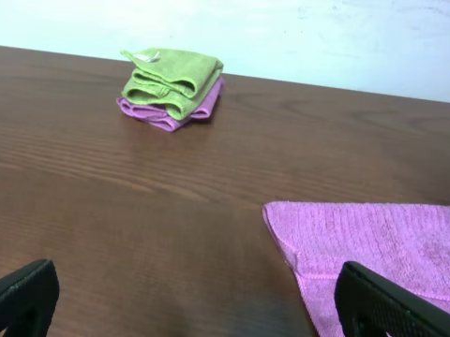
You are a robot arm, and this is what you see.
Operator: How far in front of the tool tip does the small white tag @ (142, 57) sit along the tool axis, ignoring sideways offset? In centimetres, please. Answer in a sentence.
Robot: Ignoring sideways offset, the small white tag @ (142, 57) is ahead of the fingertips along the approach axis by 40.4 centimeters.
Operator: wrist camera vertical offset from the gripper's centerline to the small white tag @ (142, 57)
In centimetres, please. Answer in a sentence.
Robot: To bring the jaws onto the small white tag @ (142, 57) vertically in the wrist view, the gripper should travel 2.3 centimeters up.
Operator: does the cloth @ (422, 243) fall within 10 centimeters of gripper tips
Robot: No
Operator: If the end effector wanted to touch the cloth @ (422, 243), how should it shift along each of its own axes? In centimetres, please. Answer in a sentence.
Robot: Shift 22.7 centimeters to the right, 12.6 centimeters down and 16.6 centimeters forward.
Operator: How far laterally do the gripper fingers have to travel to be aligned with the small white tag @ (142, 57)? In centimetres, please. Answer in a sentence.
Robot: The left/right displacement of the small white tag @ (142, 57) relative to the tool tip is 7.6 centimeters to the left.
